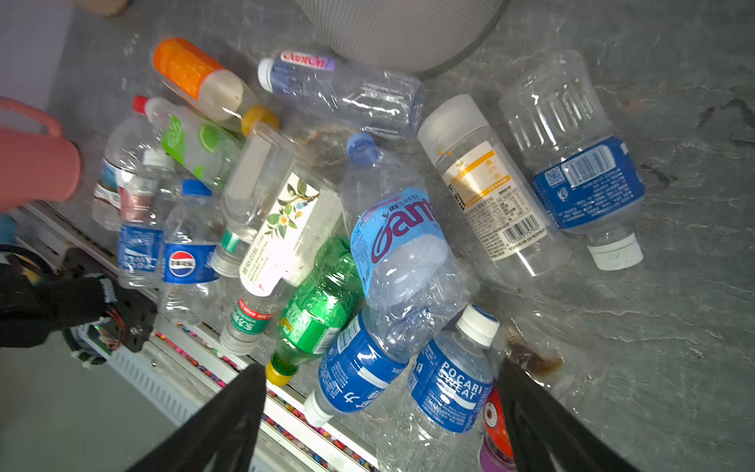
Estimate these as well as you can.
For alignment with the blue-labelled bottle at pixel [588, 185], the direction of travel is right.
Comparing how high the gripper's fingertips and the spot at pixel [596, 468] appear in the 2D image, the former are higher.
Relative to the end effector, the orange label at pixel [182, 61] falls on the left.
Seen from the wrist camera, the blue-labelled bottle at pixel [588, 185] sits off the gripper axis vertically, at 0.026 metres up.
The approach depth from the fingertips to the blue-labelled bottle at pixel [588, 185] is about 0.122 metres.
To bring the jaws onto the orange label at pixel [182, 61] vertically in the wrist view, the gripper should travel 0.109 metres up.
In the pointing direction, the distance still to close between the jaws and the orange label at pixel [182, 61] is 0.284 metres.
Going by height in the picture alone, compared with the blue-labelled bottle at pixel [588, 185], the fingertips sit lower.
